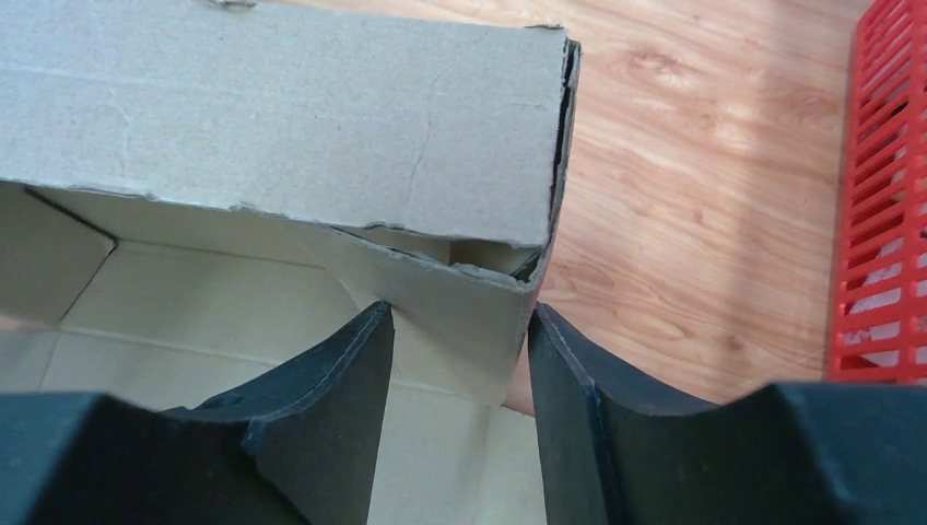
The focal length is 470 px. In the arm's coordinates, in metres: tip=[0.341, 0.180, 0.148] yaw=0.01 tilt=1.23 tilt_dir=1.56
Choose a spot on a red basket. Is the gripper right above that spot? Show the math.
Red basket: at (880, 294)
Going straight down, the gripper lands at: (440, 316)
Gap right in the image ≈ 0.231 m
Gap up in the image ≈ 0.032 m
Image right, in the arm's axes = (cos(yaw), sin(yaw)) = (cos(0.01), sin(0.01)) = (1.000, 0.010)
Image up, in the arm's axes = (-sin(yaw), cos(yaw)) = (-0.010, 1.000)
Move = gap right * image right + gap up * image up = 0.231 * (1.000, 0.010) + 0.032 * (-0.010, 1.000) = (0.231, 0.034) m
New position = tip + move = (0.341, 0.180) + (0.231, 0.034) = (0.572, 0.214) m
Length of the move = sqrt(0.231^2 + 0.034^2) = 0.233 m
Lined up (within 0.02 m)? 0.233 >= 0.02, so no
